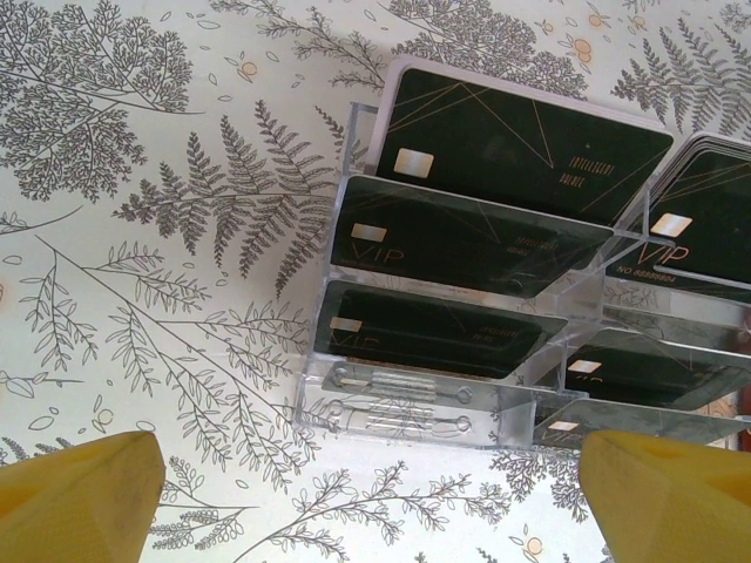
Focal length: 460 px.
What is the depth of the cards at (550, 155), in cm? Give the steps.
Real size ≈ 8.7 cm
Edges: (379, 114), (645, 178)
Size in the image = √((645 − 379)² + (178 − 114)²) = 274 px
Depth = focal length × real size ÷ size in the image = 460 × 8.7 ÷ 274 = 14.6 cm
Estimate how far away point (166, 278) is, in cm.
20.6
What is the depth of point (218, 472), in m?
0.194
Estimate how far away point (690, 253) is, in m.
0.163
